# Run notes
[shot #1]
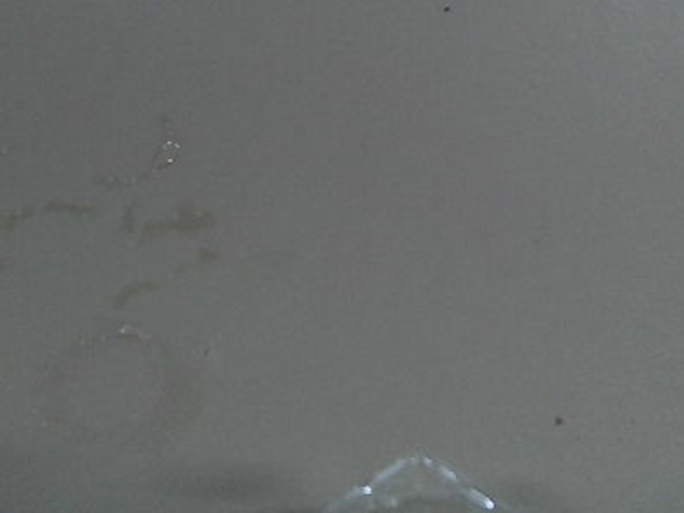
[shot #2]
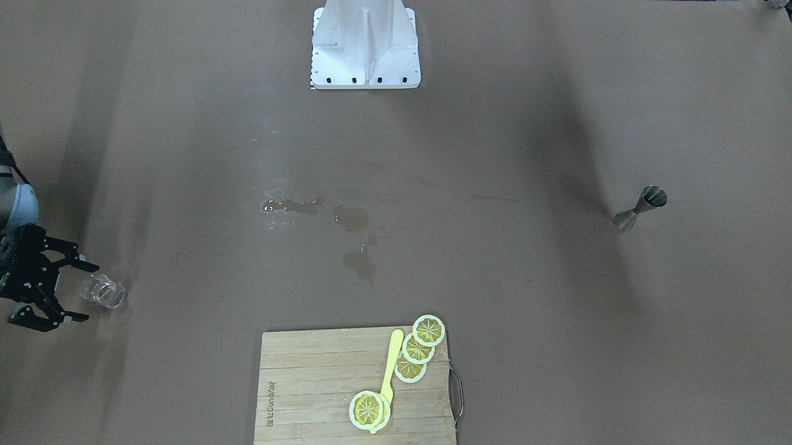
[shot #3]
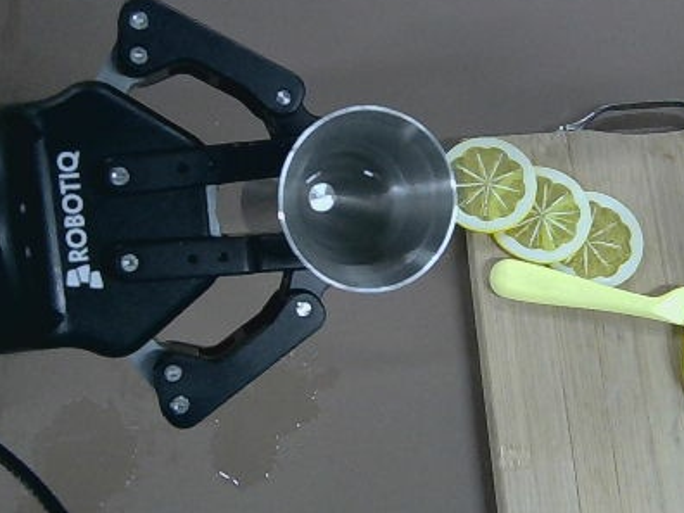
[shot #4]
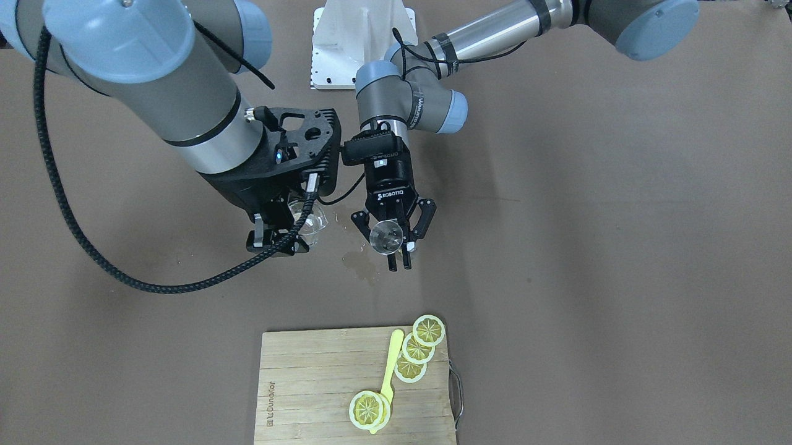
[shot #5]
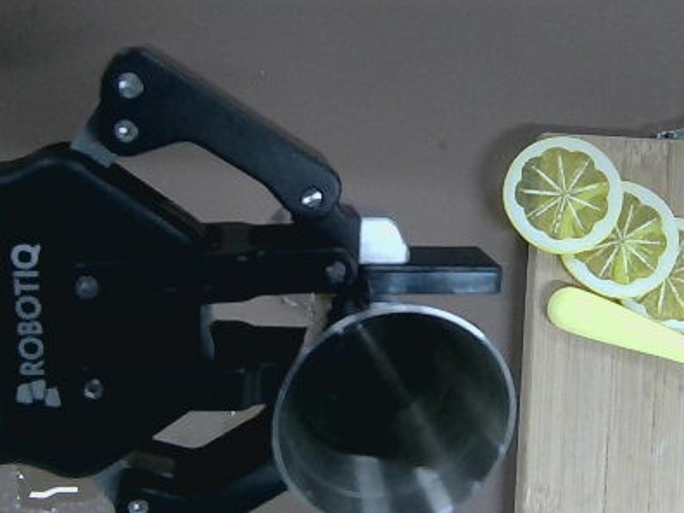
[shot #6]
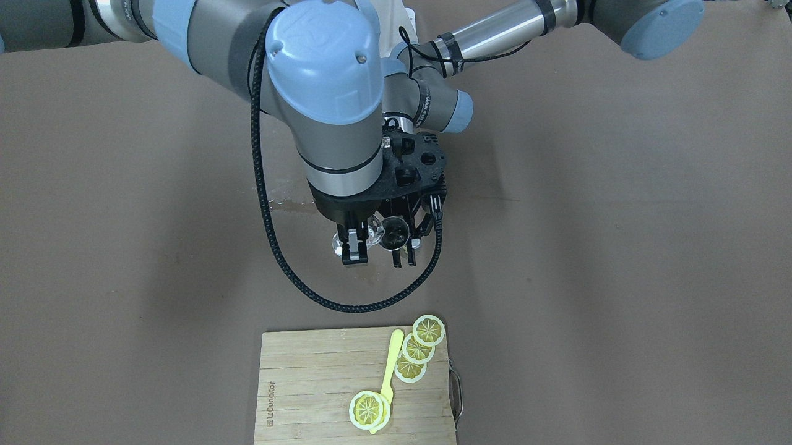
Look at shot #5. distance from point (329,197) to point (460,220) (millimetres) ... 232
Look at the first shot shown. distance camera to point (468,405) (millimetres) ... 212
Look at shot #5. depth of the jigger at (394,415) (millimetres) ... 188
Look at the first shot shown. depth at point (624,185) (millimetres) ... 245
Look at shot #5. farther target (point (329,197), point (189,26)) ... point (189,26)
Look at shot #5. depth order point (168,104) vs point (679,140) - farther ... point (679,140)
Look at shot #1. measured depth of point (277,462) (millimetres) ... 204
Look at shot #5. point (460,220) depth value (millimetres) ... 413
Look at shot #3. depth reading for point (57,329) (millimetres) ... 237
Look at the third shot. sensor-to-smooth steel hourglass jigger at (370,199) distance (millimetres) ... 248
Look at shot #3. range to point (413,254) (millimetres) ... 232
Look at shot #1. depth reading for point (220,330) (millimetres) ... 220
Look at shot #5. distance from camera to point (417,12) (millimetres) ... 414
